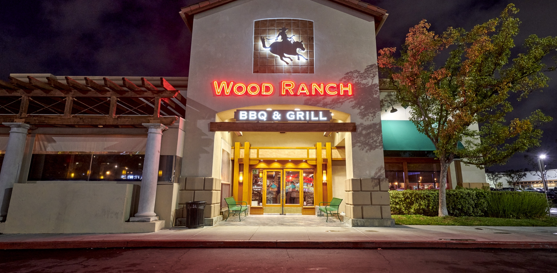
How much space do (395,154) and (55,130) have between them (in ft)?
48.9

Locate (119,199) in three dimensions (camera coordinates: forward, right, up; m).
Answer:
(10.73, -5.52, -2.19)

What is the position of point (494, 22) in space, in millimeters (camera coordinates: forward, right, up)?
(12090, 8849, 4669)

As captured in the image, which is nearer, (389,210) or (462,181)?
(389,210)

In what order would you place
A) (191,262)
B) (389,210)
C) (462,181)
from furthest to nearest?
(462,181)
(389,210)
(191,262)

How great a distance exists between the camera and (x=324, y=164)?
17.5 m

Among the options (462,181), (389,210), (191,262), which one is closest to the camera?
(191,262)

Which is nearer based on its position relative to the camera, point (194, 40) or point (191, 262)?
point (191, 262)

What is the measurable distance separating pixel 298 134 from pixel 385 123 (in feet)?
17.0

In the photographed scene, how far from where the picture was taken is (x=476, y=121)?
12.9 m

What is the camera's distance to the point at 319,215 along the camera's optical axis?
1614 centimetres

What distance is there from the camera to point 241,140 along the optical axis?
60.1 ft

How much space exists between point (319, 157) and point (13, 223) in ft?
43.4

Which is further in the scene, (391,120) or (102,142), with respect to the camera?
(391,120)

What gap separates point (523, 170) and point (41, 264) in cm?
9882

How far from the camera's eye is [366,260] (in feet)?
23.0

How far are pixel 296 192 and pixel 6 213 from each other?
12.6 m

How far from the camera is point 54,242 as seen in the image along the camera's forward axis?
8.71m

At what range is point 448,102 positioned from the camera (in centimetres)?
1225

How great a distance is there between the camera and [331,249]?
27.3ft

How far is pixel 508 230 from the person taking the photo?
423 inches

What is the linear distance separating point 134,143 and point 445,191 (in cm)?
1368

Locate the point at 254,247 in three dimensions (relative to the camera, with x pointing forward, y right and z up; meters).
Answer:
(8.58, -0.68, -3.10)
